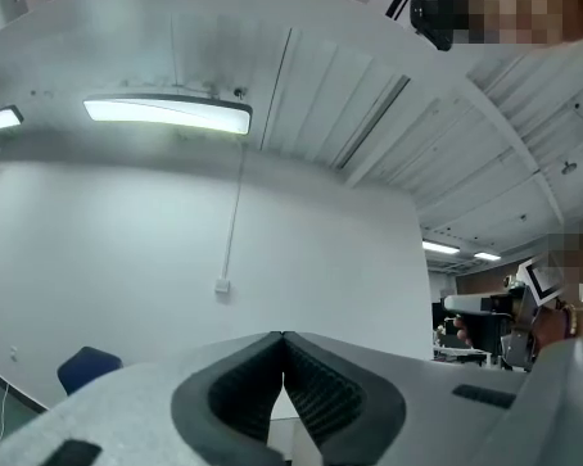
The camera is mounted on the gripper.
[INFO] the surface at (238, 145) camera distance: 168.2 cm
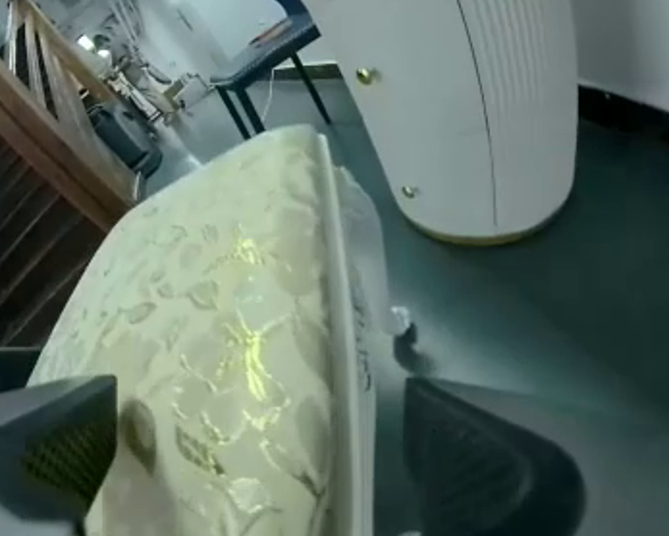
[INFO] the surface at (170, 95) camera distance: 334.6 cm
